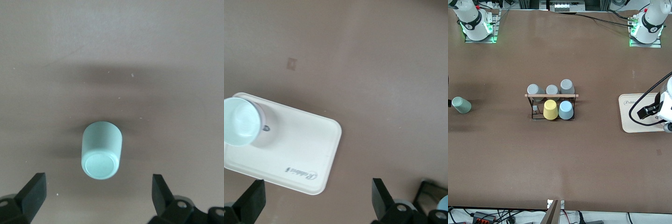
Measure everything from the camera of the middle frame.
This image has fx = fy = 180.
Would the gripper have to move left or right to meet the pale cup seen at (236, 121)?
Left
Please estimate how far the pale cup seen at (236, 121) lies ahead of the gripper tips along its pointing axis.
31.3 centimetres
